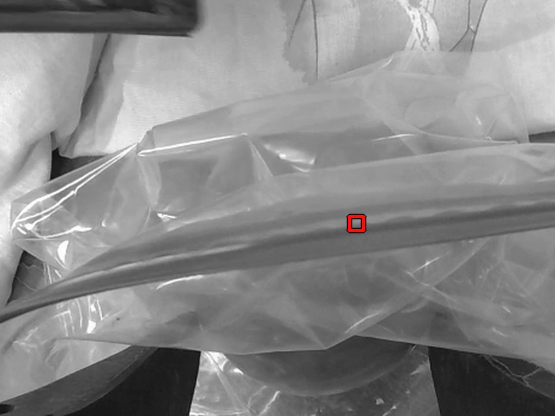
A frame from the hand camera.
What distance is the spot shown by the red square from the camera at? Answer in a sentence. It's about 9.2 centimetres away.
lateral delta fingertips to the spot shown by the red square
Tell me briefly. 0.9 centimetres right.
